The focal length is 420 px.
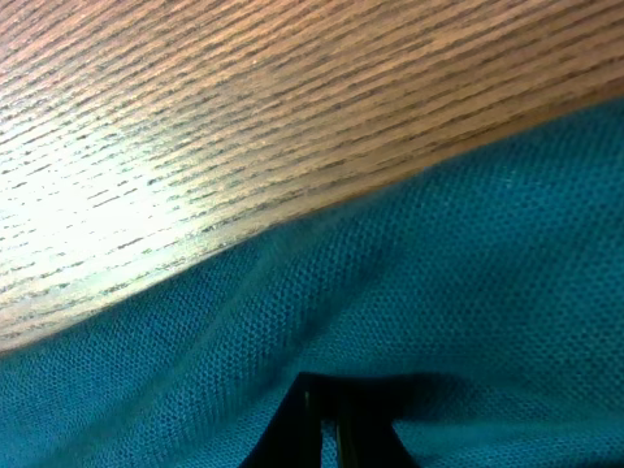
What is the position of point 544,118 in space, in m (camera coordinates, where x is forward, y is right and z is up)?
(0.076, 0.043, 0.022)

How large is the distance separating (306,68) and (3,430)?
0.419 ft

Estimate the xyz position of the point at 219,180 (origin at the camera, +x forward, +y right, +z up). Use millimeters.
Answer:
(94, -20, 12)

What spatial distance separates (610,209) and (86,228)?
0.111 m

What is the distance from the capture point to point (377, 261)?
3.14 inches

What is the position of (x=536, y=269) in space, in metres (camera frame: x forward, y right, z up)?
(0.072, 0.040, -0.006)

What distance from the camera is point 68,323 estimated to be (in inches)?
4.50

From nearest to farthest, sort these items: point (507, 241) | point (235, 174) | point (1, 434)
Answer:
point (507, 241)
point (235, 174)
point (1, 434)

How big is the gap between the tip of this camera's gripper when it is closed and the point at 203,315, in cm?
3.4

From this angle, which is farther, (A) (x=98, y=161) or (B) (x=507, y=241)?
(A) (x=98, y=161)

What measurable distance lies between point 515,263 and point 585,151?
2.2 centimetres

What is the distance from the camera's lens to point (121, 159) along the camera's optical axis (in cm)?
9.8

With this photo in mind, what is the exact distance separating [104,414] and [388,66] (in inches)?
4.26

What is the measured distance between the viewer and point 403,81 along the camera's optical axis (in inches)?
3.17

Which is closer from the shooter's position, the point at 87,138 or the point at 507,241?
the point at 507,241

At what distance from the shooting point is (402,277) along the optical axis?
79mm

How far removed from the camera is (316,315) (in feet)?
0.276

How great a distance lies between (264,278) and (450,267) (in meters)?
0.037

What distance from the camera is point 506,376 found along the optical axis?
0.258 ft

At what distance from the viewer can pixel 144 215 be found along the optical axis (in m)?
0.101

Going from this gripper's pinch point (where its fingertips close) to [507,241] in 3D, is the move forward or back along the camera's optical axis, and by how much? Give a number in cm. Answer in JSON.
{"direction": "back", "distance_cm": 2.2}

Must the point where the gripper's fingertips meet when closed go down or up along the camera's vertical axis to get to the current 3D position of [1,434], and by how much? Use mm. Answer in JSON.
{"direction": "down", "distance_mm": 22}

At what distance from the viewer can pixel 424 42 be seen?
0.078 m

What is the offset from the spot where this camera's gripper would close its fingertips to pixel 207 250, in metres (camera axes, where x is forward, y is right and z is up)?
(0.005, -0.030, 0.031)

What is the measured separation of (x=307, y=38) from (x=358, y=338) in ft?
0.196

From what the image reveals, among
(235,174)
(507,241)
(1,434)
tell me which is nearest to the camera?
(507,241)

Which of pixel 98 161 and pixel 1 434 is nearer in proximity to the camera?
pixel 98 161
